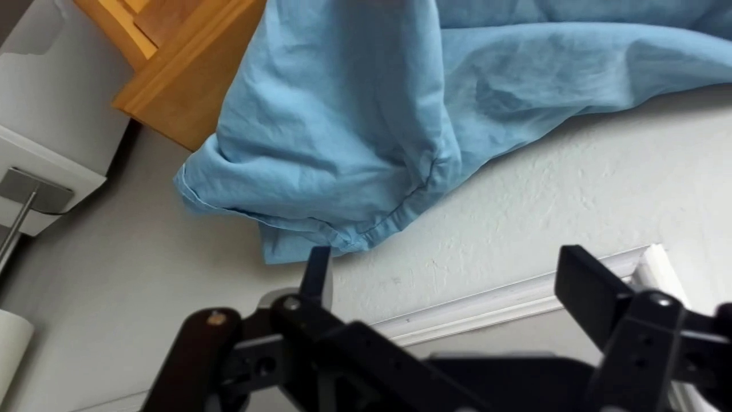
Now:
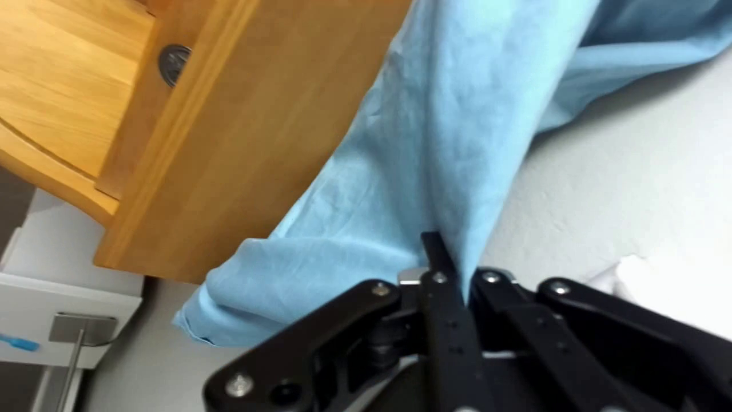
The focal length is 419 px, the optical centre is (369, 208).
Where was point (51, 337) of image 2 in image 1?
[0, 191]
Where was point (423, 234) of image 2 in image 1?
moved
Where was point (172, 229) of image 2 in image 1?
[211, 92]
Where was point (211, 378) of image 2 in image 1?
on the gripper
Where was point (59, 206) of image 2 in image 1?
[39, 57]
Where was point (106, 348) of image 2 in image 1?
[54, 219]
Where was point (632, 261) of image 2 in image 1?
[659, 249]
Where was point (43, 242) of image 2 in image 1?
[14, 88]
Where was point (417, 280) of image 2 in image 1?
moved
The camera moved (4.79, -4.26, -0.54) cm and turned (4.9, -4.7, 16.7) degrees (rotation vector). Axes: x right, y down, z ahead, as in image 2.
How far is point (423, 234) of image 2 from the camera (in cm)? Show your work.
Same point in image 1: it moved, so can't triangulate
Depth by eye ≈ 16.4 cm
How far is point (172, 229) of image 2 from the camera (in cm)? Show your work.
Same point in image 1: (211, 92)
Lens distortion: small
Corrected for the turn = (211, 92) rotated by (-4.9, 4.7, -16.7) degrees = (231, 175)
Disparity in x = 231 − 172 = 59 px
Pixels from centre = 231 − 369 = -138 px
Depth = (focal length × move right − pixels from centre × move ahead) / disparity = (419 × 4.79 − (-138) × (-0.54)) / 59 = (2007.01 − 74.52) / 59 = 1932.49 / 59 = 32.8 cm
